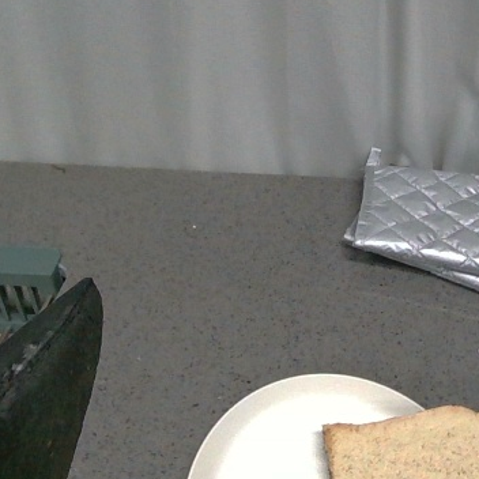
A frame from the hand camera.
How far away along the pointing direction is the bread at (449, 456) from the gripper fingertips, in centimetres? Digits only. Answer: 13.2
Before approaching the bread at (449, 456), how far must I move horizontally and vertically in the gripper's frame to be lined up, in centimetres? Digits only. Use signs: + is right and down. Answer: [10.3, 24.3]
